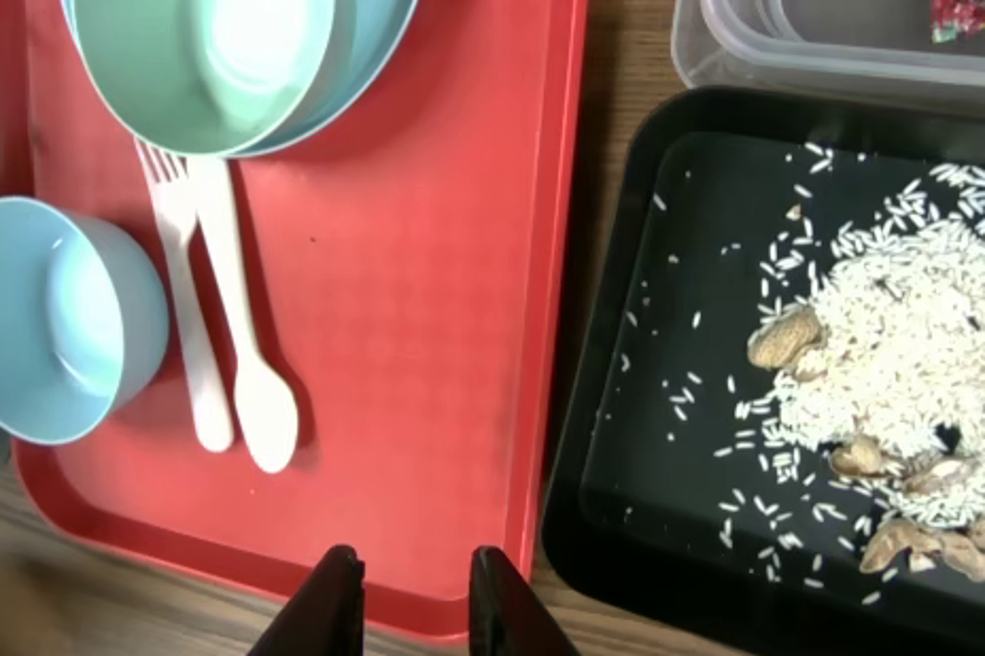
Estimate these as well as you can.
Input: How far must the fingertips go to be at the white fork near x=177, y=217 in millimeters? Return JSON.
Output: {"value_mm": 277}
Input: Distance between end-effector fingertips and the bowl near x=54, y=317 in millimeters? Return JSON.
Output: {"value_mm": 347}
